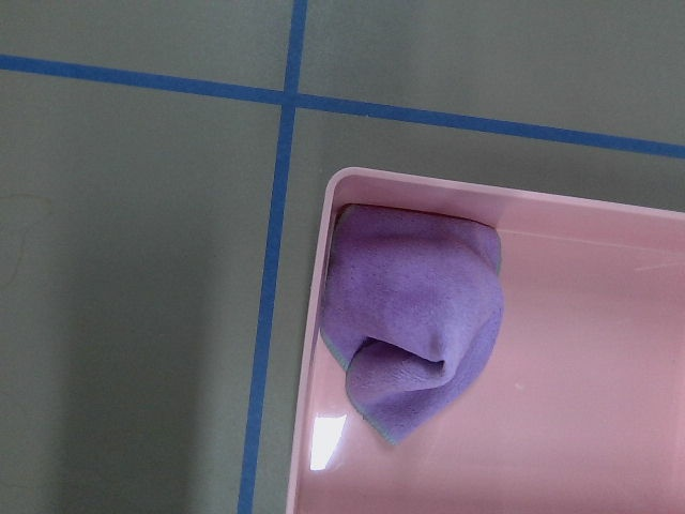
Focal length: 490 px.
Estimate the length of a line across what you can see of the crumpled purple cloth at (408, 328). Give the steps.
Actual size ≈ 16.0 cm
Edges: (391, 441), (426, 213)
Size in the image = √((426 − 391)² + (441 − 213)²) = 231 px
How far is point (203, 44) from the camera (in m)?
0.352
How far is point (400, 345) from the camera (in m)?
0.288
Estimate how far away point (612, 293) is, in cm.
37.3
